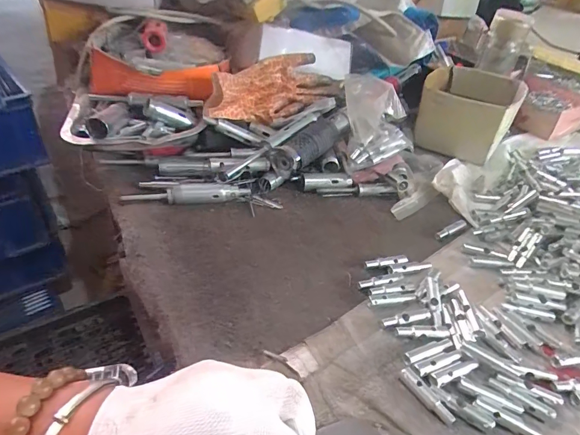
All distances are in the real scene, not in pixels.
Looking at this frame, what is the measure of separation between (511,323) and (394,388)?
152 mm

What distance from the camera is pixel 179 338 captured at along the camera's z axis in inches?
13.52

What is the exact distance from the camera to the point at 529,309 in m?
0.403

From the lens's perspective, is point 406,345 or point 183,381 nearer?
point 183,381

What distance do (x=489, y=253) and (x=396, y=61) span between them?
1.218 ft

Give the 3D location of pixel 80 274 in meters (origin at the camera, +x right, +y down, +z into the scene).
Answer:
(-0.597, 0.161, 1.116)

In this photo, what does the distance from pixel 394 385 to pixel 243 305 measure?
0.153m

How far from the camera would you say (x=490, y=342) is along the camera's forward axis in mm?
370

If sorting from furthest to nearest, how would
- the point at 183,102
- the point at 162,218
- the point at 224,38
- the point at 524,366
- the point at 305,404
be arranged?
the point at 224,38, the point at 183,102, the point at 162,218, the point at 524,366, the point at 305,404

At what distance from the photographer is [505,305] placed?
16.11 inches

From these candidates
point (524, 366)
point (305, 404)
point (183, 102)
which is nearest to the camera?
point (305, 404)

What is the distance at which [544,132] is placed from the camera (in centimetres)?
74.8

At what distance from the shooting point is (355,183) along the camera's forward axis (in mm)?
541

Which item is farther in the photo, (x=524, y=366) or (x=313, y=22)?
(x=313, y=22)

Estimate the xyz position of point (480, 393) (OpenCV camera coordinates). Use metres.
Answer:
(0.160, 0.148, 0.328)

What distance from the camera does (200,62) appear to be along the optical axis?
0.564 metres

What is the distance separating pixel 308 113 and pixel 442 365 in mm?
371

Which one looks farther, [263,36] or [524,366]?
[263,36]

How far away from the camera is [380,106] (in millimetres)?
559

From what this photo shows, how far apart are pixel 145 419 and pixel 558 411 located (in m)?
0.328

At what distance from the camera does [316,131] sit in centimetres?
53.4

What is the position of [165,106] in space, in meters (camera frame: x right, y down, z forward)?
(-0.168, -0.150, 0.530)

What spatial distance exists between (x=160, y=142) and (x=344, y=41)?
1.182 ft
